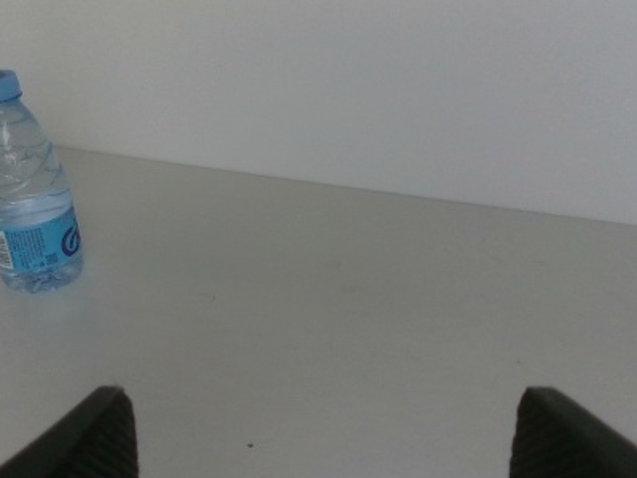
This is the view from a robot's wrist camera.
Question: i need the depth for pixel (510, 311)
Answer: around 21.3 in

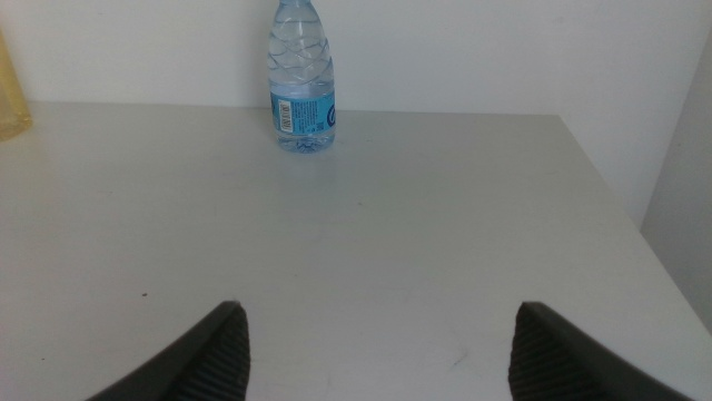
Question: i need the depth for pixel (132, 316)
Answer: around 12.9 in

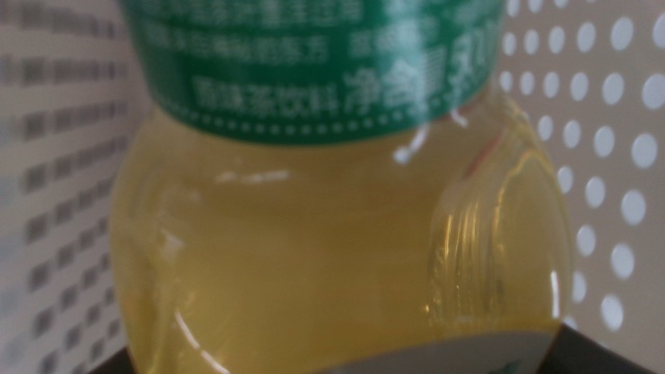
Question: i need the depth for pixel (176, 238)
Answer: around 9.2 in

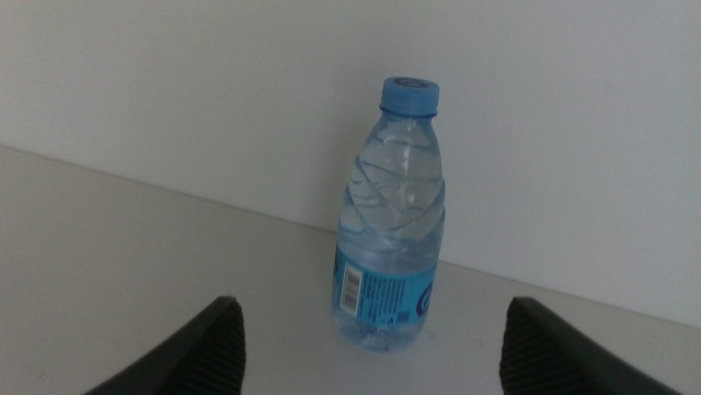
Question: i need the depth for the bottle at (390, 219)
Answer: around 11.5 in

